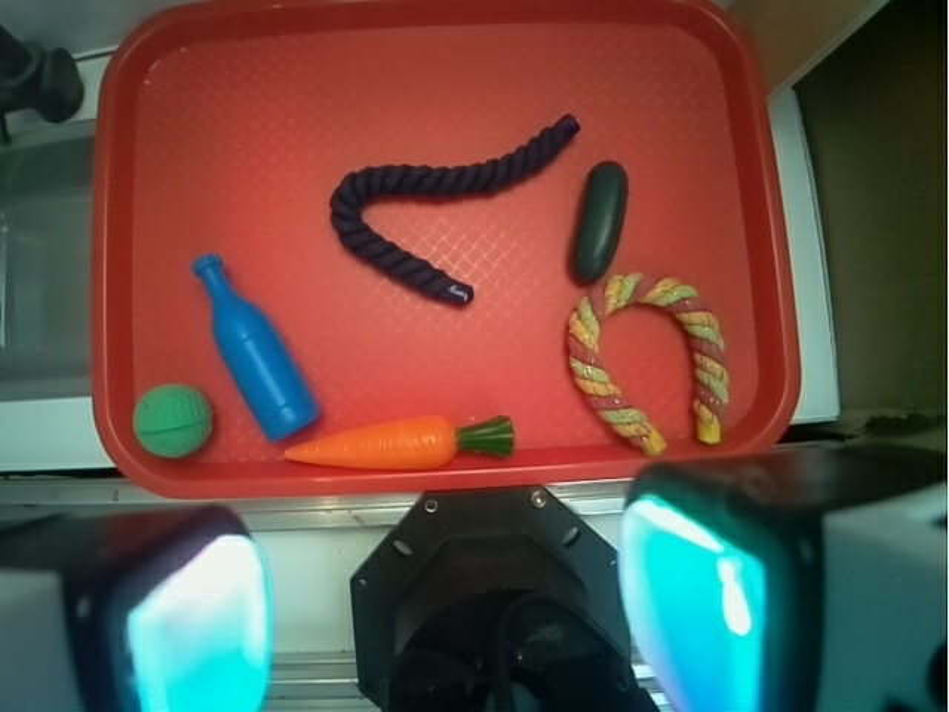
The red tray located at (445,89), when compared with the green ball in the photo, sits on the right.
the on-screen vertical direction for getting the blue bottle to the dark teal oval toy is up
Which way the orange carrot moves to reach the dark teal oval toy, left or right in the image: right.
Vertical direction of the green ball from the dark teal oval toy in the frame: down
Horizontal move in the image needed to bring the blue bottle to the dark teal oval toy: right.
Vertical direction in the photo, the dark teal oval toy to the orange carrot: down.
